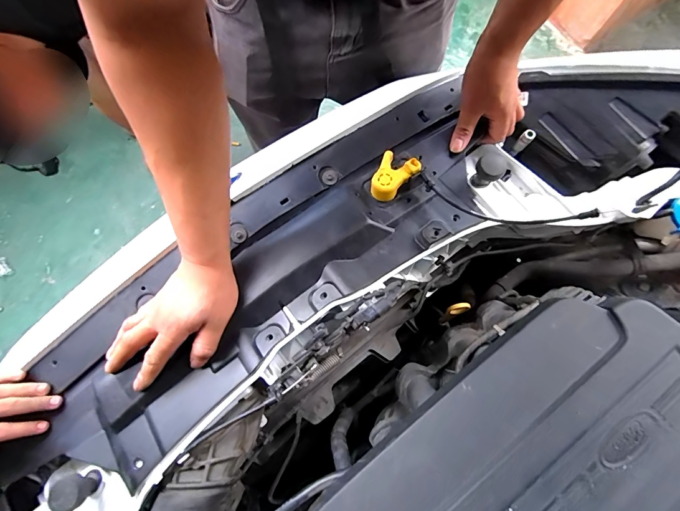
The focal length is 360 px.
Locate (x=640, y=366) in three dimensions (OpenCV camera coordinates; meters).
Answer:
(0.302, 0.112, 0.363)

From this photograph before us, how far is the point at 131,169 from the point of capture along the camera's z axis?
4.141ft

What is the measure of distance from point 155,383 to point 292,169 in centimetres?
31.8

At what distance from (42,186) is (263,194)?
1.21 metres

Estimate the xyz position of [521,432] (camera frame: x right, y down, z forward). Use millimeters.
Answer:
(179, 174, 356)

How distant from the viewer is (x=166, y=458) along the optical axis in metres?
0.41

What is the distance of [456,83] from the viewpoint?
0.54 metres

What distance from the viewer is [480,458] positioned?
35.1 cm

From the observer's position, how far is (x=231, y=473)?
0.42 metres

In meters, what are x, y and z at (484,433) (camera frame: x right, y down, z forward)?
(0.144, 0.177, 0.360)

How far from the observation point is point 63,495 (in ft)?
1.26

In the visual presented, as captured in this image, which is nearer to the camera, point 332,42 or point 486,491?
point 486,491

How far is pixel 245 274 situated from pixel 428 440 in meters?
0.28

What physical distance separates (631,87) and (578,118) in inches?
2.80

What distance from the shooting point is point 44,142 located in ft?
2.36

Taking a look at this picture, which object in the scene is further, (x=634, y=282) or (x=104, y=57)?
(x=634, y=282)

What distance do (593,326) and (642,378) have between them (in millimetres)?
62

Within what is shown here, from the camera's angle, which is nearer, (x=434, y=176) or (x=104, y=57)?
(x=104, y=57)

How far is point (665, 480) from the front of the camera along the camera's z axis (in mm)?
326

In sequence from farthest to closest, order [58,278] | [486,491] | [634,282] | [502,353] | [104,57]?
[58,278], [634,282], [502,353], [486,491], [104,57]

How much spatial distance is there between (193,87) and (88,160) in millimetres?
1263

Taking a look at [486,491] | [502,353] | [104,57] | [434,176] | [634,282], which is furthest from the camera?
[634,282]

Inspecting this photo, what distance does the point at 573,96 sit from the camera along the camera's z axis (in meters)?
0.53
